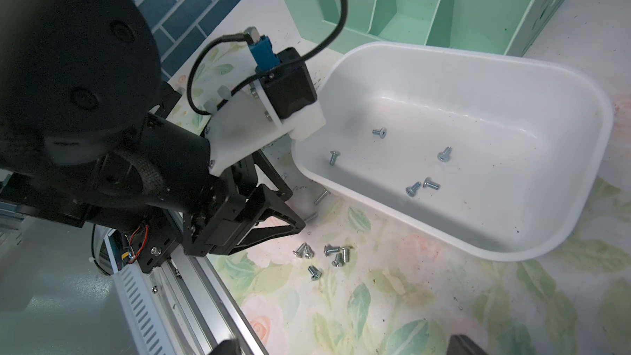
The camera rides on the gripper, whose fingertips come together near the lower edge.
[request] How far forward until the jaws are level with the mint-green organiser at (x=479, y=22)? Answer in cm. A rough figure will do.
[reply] 26
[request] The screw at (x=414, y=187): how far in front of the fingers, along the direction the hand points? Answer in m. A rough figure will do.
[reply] 0.18
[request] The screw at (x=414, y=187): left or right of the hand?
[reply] right
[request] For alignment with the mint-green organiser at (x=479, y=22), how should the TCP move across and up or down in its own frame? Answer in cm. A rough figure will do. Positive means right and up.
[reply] [+16, +14]
